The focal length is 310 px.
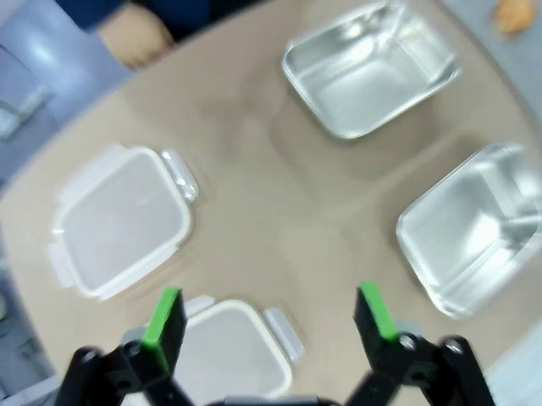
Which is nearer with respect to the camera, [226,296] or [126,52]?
[226,296]

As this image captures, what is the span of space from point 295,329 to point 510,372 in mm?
489

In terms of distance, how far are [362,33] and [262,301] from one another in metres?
0.344

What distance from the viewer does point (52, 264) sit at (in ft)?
1.147

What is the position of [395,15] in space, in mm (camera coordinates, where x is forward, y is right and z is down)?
(305, 153, -237)

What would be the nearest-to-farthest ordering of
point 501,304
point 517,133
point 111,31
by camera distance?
point 501,304 → point 517,133 → point 111,31

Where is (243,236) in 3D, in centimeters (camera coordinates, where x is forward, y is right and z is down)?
(33.3, -3.0, 3.1)

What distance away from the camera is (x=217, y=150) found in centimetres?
34.5

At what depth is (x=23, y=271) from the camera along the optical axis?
1.160 feet

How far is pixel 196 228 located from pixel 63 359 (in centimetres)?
29.4

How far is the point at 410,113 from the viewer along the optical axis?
0.334 metres

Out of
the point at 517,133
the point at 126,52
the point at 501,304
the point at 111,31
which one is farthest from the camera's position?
the point at 126,52

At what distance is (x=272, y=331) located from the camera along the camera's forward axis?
321 mm

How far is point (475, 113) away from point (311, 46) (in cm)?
23.1

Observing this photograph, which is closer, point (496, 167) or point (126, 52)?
point (496, 167)

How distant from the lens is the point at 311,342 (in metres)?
0.317

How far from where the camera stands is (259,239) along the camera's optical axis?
1.089 feet

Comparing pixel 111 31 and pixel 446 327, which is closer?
pixel 446 327

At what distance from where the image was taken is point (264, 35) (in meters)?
0.360

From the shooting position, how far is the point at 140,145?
354 mm

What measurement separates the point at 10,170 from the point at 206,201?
1804mm

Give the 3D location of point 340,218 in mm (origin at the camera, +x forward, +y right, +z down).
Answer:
(328, 76, 12)

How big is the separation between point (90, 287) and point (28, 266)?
0.444 ft
